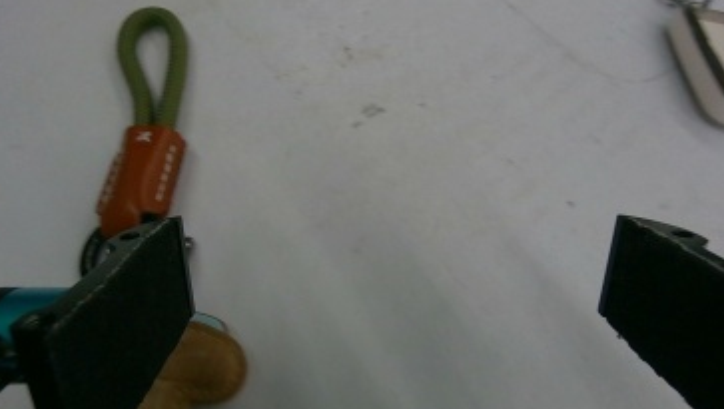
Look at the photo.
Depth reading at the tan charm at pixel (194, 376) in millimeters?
114

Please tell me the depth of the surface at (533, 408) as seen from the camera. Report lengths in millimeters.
127

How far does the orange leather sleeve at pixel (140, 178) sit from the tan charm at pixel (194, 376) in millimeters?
63

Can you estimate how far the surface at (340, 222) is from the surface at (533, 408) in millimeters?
82

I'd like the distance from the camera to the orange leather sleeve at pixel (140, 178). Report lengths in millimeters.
134

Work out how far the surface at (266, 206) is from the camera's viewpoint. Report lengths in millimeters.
149

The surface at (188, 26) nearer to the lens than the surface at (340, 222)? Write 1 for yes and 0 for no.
0

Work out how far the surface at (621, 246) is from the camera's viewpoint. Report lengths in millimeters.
92

